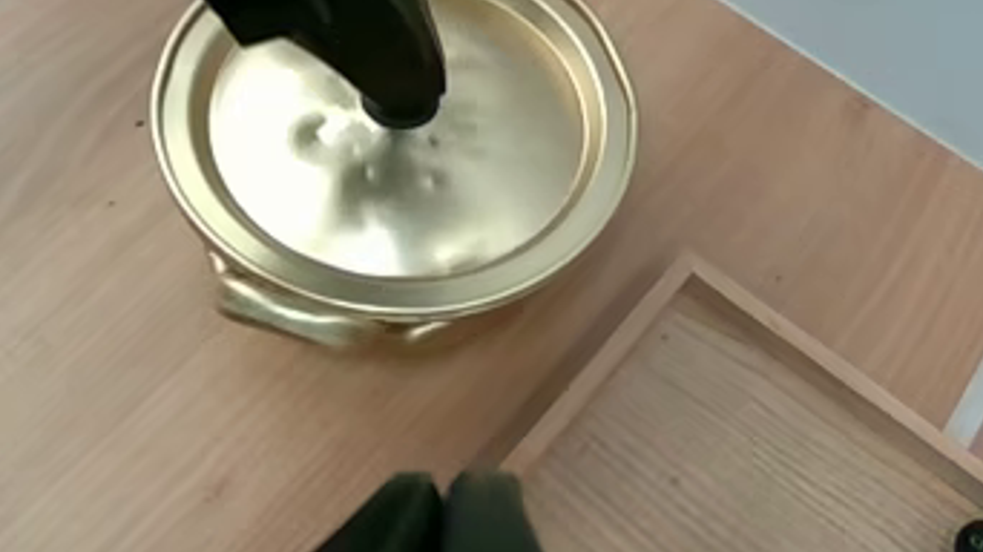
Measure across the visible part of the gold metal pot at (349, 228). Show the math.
True size ≈ 16.5 cm
Edge pixels: (198, 230), (603, 30)
Size in pixels = √((603 - 198)² + (230 - 30)²) = 452 px
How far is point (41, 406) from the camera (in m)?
0.391
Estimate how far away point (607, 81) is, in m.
0.414
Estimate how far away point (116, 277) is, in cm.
42.2
